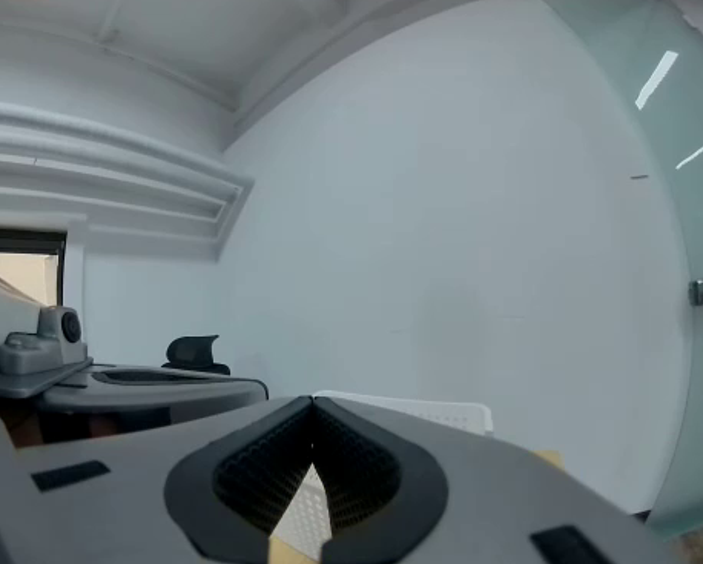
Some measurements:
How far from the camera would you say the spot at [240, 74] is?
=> 1.488 meters.
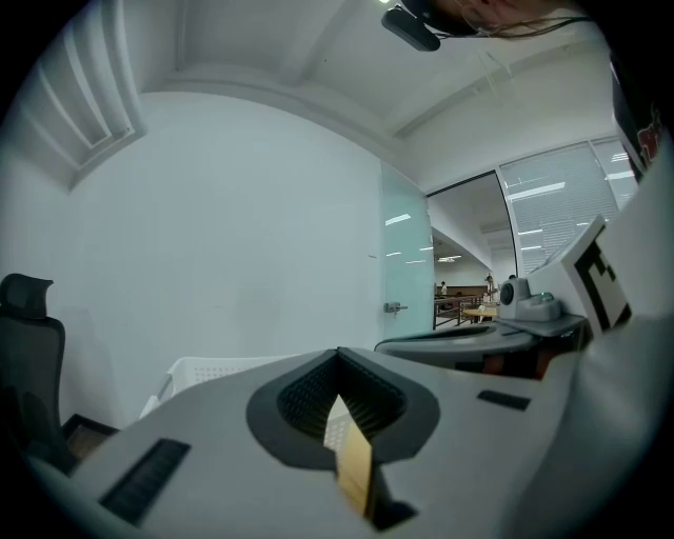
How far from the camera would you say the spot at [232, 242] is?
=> 0.760 meters.
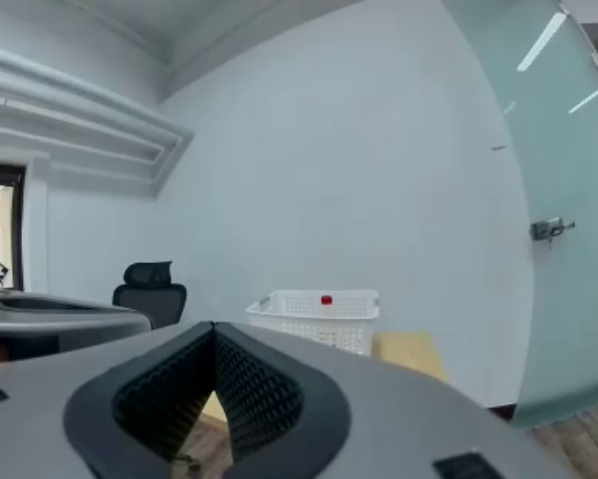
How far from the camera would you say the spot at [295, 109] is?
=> 1.330 meters.
